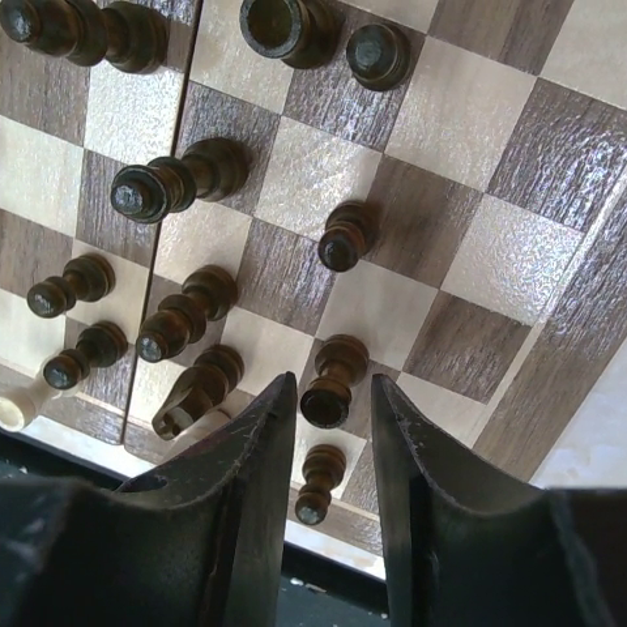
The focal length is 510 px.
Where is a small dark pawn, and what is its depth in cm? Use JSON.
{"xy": [86, 280], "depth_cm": 16.2}
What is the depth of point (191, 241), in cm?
16.1
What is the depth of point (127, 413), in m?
0.197
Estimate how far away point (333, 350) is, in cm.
15.9
